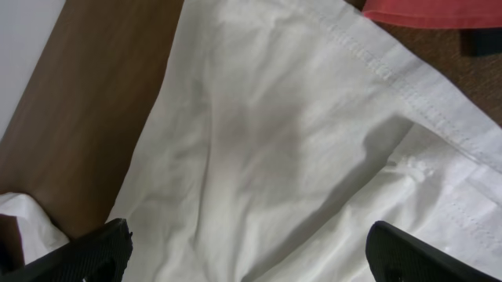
Operator: Can you tell how far the red garment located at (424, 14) is from the camera (centimetres)? Tell me briefly.
Robot: Depth: 13.2 centimetres.
Operator: Need to align with the red garment: what's my horizontal and vertical correction (centimetres)? Tell me briefly.
Robot: Just 9.2 centimetres right and 7.6 centimetres up.
